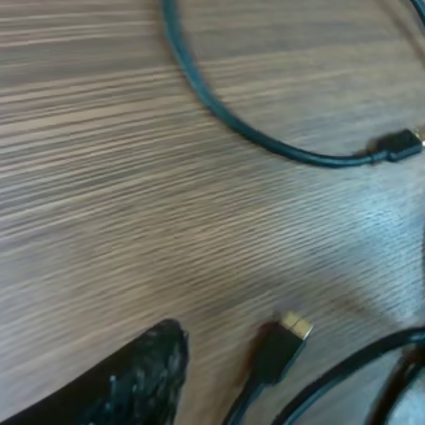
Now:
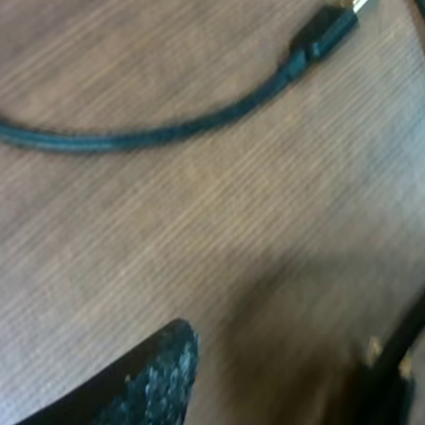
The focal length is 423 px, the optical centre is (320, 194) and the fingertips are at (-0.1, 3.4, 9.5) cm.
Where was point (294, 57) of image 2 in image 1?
[380, 150]
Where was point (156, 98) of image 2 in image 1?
[293, 126]
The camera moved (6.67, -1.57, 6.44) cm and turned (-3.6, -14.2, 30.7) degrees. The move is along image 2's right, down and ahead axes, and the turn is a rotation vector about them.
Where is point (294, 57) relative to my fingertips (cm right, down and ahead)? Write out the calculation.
In image 1: (380, 150)
Lens distortion: small
With the camera's turn undone = (380, 150) rotated by (3.6, 14.2, -30.7) degrees = (448, 66)
Disparity in x = 448 - 294 = 154 px
Pixels from centre = 448 - 320 = 128 px
Depth = (focal length * move right - pixels from centre * move ahead) / disparity = (423 * 6.67 - 128 * 6.44) / 154 = (2821.41 - 824.32) / 154 = 1997.09 / 154 = 13.0 cm
Right of the camera = (x - centre x) * depth / focal length = (294 - 320) * 13.0 / 423 = -0.8 cm
Down from the camera = (y - centre y) * depth / focal length = (57 - 194) * 13.0 / 423 = -4.2 cm
Offset = (right, down, depth) - fingertips = (-0.8, -4.2, 13.0) - (-0.1, 3.4, 9.5) = (-0.7, -7.6, 3.5) cm
Would the fingertips close on that exact spot? no
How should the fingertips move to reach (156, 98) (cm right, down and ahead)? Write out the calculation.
In image 1: (293, 126)
Lens distortion: small
With the camera's turn undone = (293, 126) rotated by (3.6, 14.2, -30.7) degrees = (355, 95)
Disparity in x = 355 - 156 = 199 px
Pixels from centre = 355 - 320 = 35 px
Depth = (focal length * move right - pixels from centre * move ahead) / disparity = (423 * 6.67 - 35 * 6.44) / 199 = (2821.41 - 225.4) / 199 = 2596.01 / 199 = 13.0 cm
Right of the camera = (x - centre x) * depth / focal length = (156 - 320) * 13.0 / 423 = -5.0 cm
Down from the camera = (y - centre y) * depth / focal length = (98 - 194) * 13.0 / 423 = -3.0 cm
Offset = (right, down, depth) - fingertips = (-5.0, -3.0, 13.0) - (-0.1, 3.4, 9.5) = (-4.9, -6.4, 3.5) cm
Would the fingertips close on that exact spot? no
